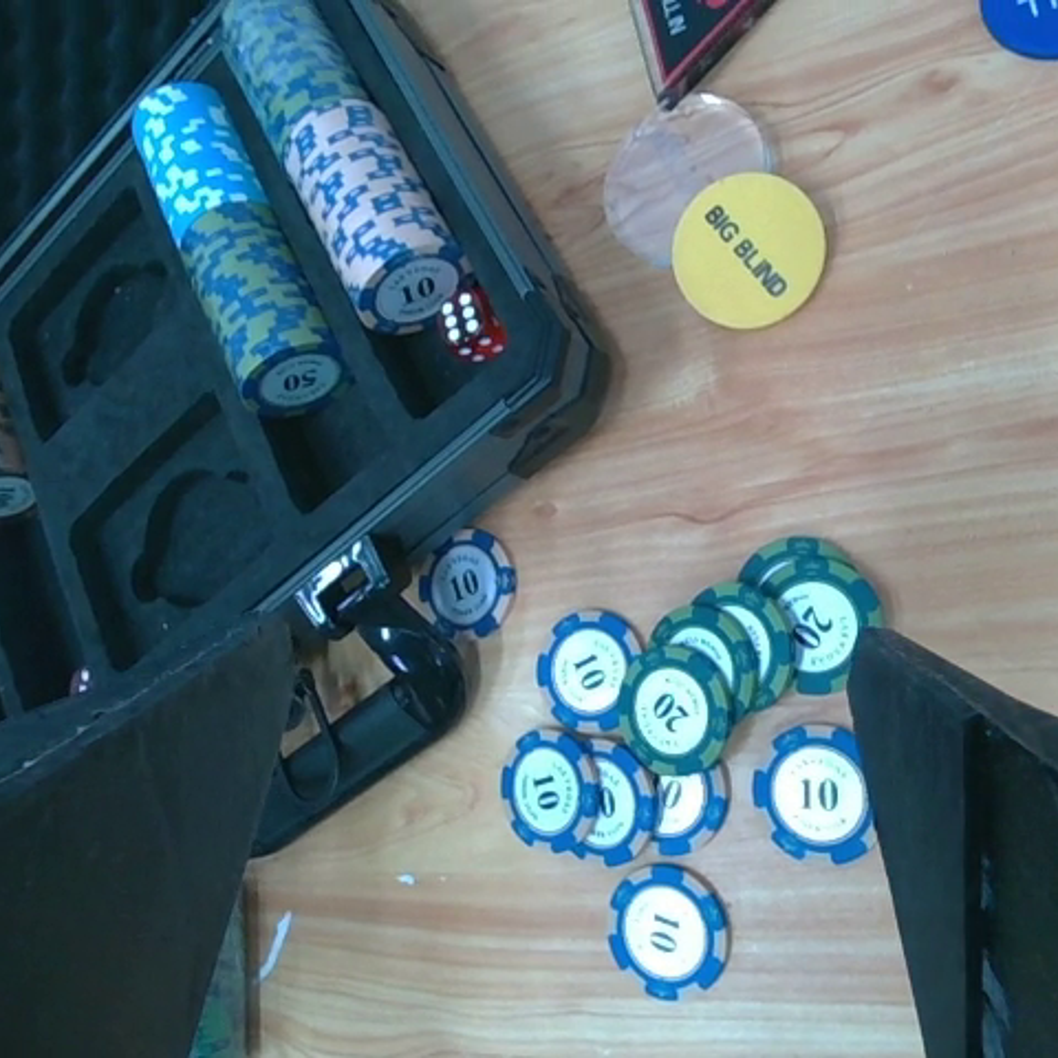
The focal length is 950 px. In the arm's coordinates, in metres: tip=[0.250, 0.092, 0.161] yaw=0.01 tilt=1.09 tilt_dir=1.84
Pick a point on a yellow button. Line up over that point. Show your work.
Yellow button: at (752, 232)
Going straight down, the gripper lands at: (805, 652)
Error right in the picture ≈ -0.010 m
Error up in the picture ≈ 0.130 m
Picture right, in the arm's axes = (cos(yaw), sin(yaw)) = (cos(0.01), sin(0.01)) = (1.000, 0.010)
Picture up, in the arm's axes = (-sin(yaw), cos(yaw)) = (-0.010, 1.000)
Move = error right × picture right + error up × picture up = -0.010 × (1.000, 0.010) + 0.130 × (-0.010, 1.000) = (-0.011, 0.130) m
Target = tip + move = (0.250, 0.092) + (-0.011, 0.130) = (0.239, 0.222) m
Distance to move = √((-0.011)² + 0.130²) = 0.130 m
Lined up before the move (within 0.02 m)? 0.130 ≥ 0.02, so no
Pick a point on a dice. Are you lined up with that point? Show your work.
Dice: at (472, 329)
Going straight down, the gripper lands at: (805, 652)
Error right in the picture ≈ -0.090 m
Error up in the picture ≈ 0.101 m
Picture right, in the arm's axes = (cos(yaw), sin(yaw)) = (cos(0.01), sin(0.01)) = (1.000, 0.010)
Picture up, in the arm's axes = (-sin(yaw), cos(yaw)) = (-0.010, 1.000)
Move = error right × picture right + error up × picture up = -0.090 × (1.000, 0.010) + 0.101 × (-0.010, 1.000) = (-0.091, 0.100) m
Target = tip + move = (0.250, 0.092) + (-0.091, 0.100) = (0.159, 0.192) m
Distance to move = √((-0.091)² + 0.100²) = 0.135 m
Lined up (within 0.02 m)? 0.135 ≥ 0.02, so no
